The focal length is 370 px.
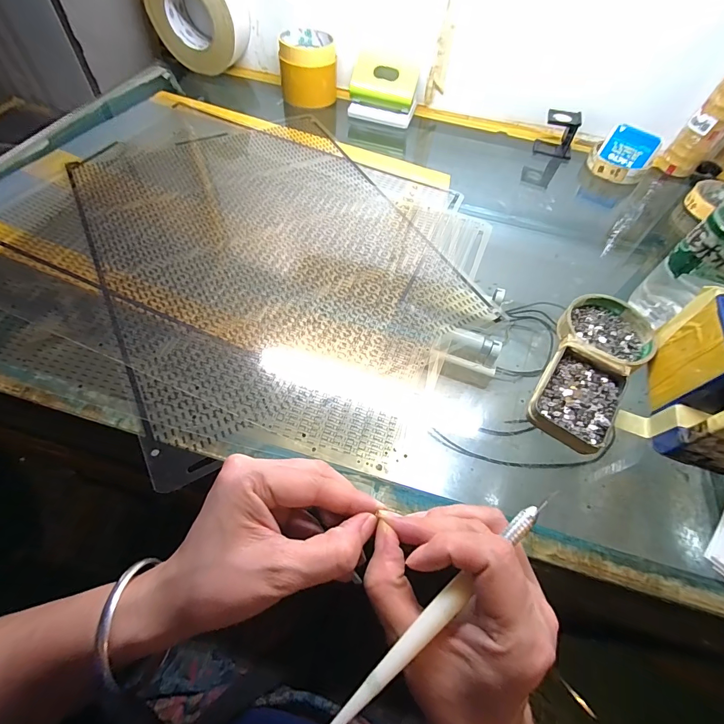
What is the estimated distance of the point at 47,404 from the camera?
29.8 centimetres

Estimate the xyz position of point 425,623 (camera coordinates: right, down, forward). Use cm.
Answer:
(2.8, 11.7, 16.4)

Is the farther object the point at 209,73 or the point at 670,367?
the point at 209,73

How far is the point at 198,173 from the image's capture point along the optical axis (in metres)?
0.468

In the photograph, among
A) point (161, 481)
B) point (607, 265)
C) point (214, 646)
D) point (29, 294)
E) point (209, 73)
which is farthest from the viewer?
point (607, 265)

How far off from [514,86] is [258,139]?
1.832ft

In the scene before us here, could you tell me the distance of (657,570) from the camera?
262 millimetres

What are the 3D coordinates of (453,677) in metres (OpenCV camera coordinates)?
(0.041, 0.140, 0.162)

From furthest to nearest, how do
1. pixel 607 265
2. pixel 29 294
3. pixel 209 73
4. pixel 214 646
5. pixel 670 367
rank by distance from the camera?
pixel 607 265, pixel 209 73, pixel 29 294, pixel 214 646, pixel 670 367

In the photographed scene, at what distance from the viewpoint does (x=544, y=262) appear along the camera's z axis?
0.702m

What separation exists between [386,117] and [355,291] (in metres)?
0.376

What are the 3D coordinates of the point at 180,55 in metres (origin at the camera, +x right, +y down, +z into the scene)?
(-0.299, -0.506, 0.604)

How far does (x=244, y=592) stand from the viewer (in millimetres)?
166

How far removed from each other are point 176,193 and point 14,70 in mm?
899

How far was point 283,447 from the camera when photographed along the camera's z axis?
0.932 feet

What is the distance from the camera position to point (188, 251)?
392 millimetres

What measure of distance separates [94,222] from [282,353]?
0.280m

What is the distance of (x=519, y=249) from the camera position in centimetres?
71.7

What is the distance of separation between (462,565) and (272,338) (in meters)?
0.243

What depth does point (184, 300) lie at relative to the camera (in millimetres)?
355

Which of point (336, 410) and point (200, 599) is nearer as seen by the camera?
point (200, 599)

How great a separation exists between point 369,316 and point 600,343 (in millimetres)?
227
